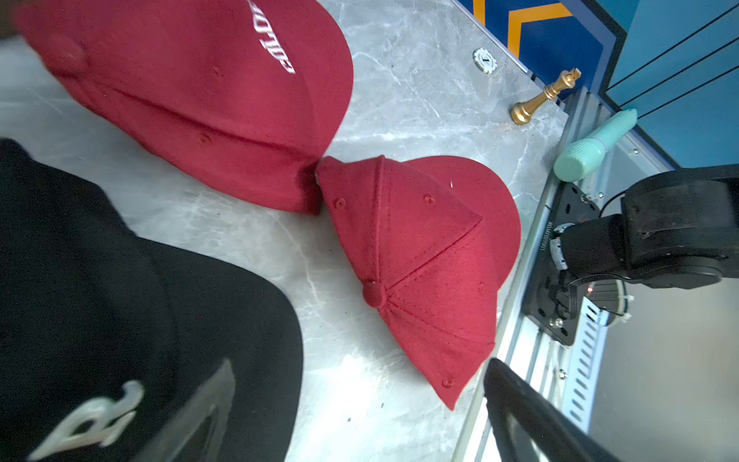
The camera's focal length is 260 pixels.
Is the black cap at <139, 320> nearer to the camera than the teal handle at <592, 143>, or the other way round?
The black cap, by the look of it.
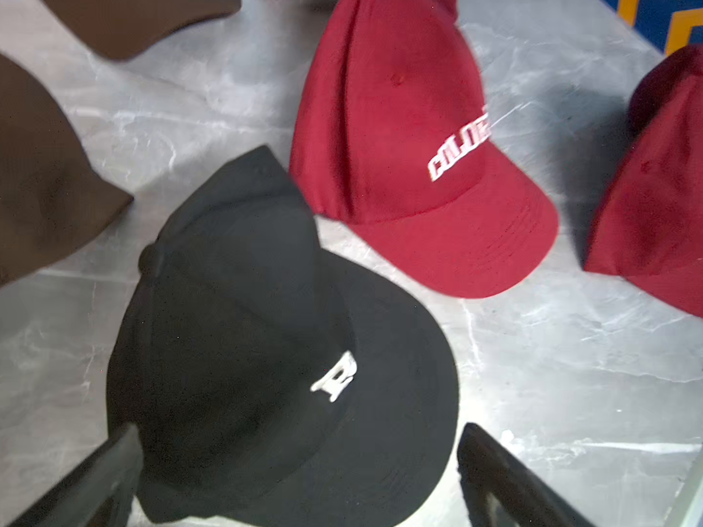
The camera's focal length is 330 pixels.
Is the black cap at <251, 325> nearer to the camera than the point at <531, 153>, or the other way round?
The black cap at <251, 325>, by the look of it.
